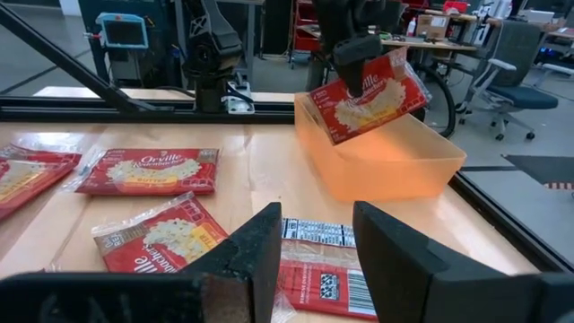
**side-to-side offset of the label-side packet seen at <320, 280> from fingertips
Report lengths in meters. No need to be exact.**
My estimate is 0.02 meters right.

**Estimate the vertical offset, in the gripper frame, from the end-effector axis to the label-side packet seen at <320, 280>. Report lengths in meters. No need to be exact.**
Move 0.14 meters down.

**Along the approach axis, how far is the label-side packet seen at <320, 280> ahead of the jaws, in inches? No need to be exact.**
5 inches along the approach axis.

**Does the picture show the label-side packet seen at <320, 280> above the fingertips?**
No.

